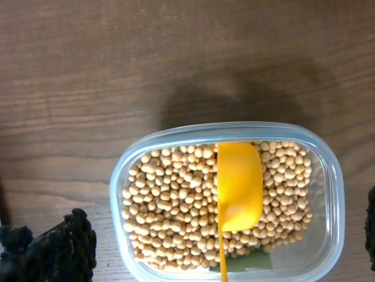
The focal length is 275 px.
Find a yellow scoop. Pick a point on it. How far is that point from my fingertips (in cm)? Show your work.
Where the fingertips would meet: pixel (219, 229), depth ≈ 9.5 cm
Yellow scoop: pixel (238, 185), depth ≈ 19.5 cm
Ahead = object depth − fingertip depth = 19.5 − 9.5 = 10.0 cm
Right of the fingertips ≈ 1.4 cm
Down from the fingertips ≈ 0.5 cm
Total distance = √(ahead² + right² + down²) = √(10.0² + 1.4² + 0.5²) = 10.1 cm
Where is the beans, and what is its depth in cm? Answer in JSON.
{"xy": [171, 206], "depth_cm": 20.1}
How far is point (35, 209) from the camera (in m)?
0.275
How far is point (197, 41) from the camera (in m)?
0.244
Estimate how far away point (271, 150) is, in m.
0.207
